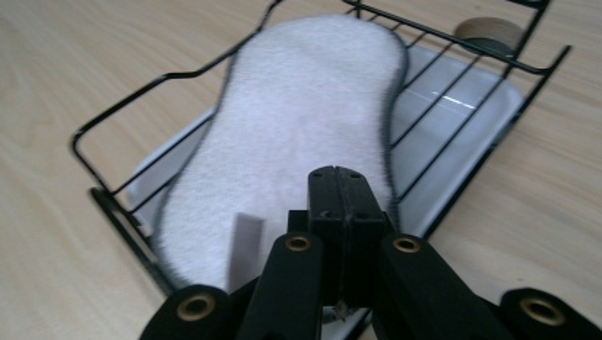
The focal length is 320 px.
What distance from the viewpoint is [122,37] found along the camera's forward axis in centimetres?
29.1

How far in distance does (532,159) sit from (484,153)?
0.038m

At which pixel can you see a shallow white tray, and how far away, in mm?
(459, 118), 171 mm

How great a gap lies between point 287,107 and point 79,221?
0.144m

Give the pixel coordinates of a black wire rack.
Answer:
(148, 86)

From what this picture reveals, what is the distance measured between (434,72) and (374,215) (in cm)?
14.1

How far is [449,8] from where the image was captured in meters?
0.250

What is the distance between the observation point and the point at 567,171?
162 mm

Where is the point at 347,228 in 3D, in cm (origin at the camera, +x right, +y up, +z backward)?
(1.1, -1.4, -7.6)

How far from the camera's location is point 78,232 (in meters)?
0.181

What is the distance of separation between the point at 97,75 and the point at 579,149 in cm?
34.0

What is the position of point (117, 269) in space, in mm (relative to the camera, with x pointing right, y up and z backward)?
(-96, -52, -165)

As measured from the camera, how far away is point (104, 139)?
220 mm

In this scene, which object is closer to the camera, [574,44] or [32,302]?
[32,302]

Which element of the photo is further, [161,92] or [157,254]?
[161,92]

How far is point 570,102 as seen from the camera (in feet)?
0.612

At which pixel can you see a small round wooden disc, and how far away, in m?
[490,31], 0.230 m

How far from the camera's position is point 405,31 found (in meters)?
0.242

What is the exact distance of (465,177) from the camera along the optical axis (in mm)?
153

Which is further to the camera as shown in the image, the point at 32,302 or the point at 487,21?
the point at 487,21
